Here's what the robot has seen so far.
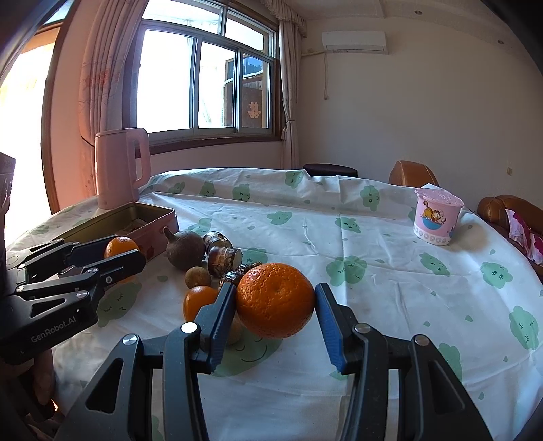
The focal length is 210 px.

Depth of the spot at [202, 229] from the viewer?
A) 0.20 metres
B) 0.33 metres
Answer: B
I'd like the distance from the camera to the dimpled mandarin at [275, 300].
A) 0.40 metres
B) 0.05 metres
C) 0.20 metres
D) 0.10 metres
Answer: D
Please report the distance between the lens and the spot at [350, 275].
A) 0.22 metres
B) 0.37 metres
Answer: A
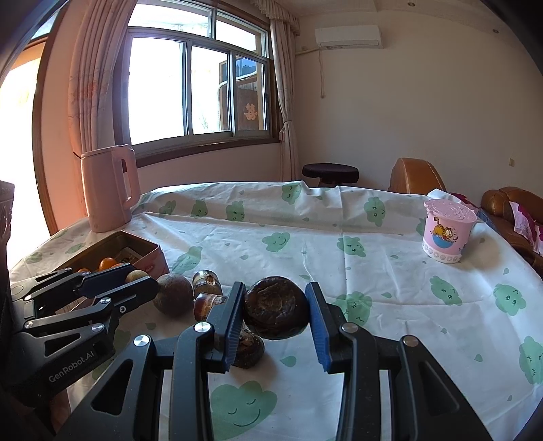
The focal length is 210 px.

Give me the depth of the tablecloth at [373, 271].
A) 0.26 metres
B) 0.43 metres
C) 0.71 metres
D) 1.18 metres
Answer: A
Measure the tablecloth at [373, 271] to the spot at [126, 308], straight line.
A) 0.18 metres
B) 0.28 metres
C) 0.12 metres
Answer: B
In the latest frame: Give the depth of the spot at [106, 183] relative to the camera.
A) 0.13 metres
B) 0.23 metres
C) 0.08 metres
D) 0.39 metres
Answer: D
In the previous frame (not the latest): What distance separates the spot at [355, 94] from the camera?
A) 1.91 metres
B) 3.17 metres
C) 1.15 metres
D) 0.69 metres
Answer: A
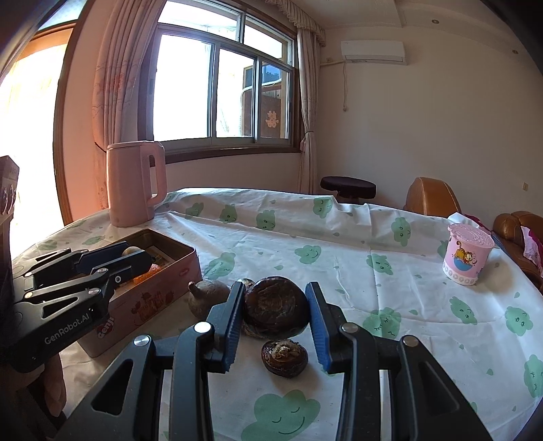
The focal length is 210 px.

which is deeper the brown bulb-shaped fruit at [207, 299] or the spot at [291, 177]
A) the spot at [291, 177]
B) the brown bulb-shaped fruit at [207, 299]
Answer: A
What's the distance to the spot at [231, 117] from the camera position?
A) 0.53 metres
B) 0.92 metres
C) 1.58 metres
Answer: C
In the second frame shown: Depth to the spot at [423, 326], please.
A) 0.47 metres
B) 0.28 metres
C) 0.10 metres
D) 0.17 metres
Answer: D
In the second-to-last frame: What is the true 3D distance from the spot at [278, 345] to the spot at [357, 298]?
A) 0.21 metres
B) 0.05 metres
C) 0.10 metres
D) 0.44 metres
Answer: C
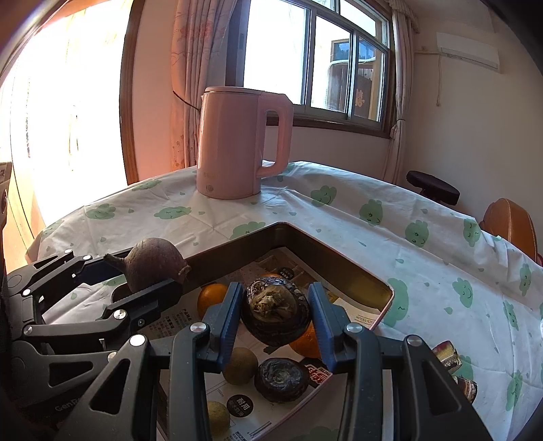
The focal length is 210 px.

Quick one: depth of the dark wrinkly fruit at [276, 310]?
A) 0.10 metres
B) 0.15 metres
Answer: A
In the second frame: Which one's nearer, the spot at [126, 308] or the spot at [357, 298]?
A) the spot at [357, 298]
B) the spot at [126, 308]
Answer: B
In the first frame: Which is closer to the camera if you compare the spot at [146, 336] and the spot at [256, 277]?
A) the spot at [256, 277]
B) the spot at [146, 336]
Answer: A
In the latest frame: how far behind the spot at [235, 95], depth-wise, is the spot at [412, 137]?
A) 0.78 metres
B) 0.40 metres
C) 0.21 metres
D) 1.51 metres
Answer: D
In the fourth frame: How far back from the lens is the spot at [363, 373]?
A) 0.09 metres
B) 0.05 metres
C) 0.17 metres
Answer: B
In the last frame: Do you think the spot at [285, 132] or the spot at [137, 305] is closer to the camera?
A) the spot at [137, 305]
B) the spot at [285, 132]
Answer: A
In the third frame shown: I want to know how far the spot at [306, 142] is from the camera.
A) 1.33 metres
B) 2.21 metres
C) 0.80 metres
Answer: B
